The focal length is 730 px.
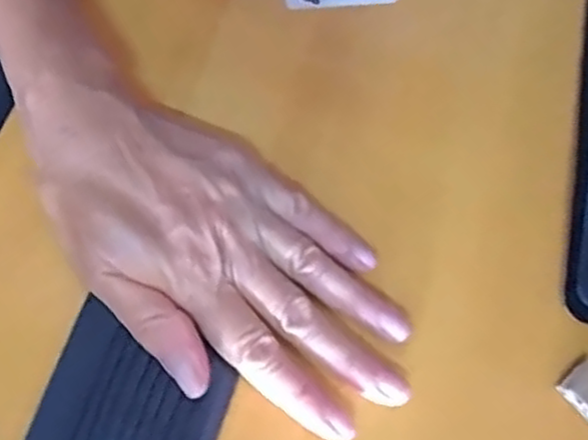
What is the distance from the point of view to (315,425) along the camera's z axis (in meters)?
0.288

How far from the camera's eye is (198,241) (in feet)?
0.926

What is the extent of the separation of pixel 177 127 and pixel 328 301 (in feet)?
0.312

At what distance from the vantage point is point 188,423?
0.281 m

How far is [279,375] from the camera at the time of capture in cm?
28.7

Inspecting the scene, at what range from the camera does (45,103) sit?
0.278m

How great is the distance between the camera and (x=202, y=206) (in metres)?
0.287

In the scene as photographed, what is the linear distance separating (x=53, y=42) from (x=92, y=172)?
6.0cm

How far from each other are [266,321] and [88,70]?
0.125 meters

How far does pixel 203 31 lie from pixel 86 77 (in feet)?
0.297

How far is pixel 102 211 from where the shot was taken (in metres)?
0.273

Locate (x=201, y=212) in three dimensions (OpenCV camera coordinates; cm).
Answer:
(-3.7, -0.3, 28.6)

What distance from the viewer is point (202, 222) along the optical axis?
28.4 centimetres

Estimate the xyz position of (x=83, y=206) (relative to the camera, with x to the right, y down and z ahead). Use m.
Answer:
(-0.082, -0.005, 0.275)

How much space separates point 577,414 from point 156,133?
0.202 m

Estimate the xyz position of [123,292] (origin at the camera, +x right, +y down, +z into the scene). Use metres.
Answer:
(-0.066, 0.028, 0.276)

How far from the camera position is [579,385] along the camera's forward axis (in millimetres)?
317

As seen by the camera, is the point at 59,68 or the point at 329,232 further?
the point at 329,232
